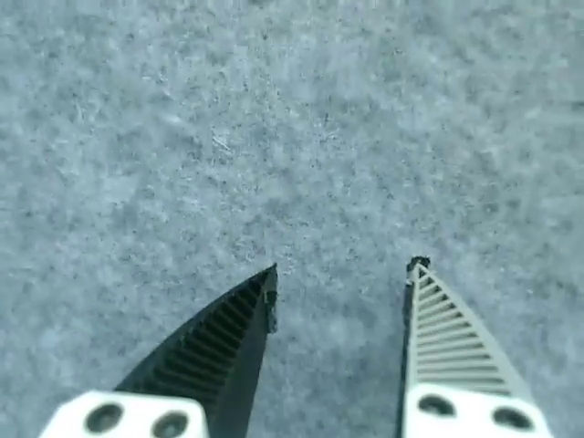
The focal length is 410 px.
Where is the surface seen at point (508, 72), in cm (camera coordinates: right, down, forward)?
(7.1, -4.7, 13.5)

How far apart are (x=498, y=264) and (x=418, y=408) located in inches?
2.95

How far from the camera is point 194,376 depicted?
0.090m

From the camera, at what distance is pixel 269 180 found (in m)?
0.135

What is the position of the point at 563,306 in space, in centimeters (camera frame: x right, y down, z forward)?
(8.6, 2.8, 13.1)

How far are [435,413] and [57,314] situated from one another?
0.119 meters

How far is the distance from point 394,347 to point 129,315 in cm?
8.7

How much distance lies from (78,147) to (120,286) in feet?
0.159

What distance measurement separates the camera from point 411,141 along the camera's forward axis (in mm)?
135

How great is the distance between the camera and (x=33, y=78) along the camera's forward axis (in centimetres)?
14.0

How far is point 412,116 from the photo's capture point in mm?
135

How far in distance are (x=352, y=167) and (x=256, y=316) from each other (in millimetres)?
57

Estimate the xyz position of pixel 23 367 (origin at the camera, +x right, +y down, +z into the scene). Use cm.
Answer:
(-8.8, 4.9, 13.5)

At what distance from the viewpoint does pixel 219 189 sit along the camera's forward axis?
0.446 ft

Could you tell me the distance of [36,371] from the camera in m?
0.135

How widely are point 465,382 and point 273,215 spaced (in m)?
0.074

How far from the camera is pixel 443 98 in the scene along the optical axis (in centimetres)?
13.5

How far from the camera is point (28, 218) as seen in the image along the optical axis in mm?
138
